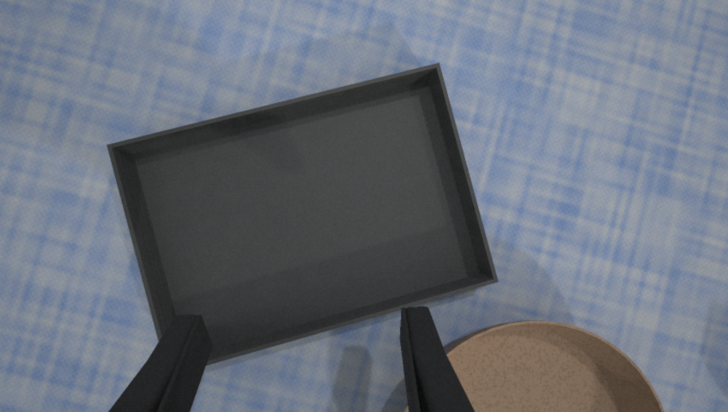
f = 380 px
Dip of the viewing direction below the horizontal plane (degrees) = 87
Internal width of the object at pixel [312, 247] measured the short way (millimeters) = 92
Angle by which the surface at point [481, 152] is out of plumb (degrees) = 90
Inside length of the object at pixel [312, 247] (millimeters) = 135
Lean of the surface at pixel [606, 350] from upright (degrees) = 18
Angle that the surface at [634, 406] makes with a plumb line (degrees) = 21
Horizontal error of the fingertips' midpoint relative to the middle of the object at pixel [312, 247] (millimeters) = 36
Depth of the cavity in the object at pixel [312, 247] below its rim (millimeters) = 15
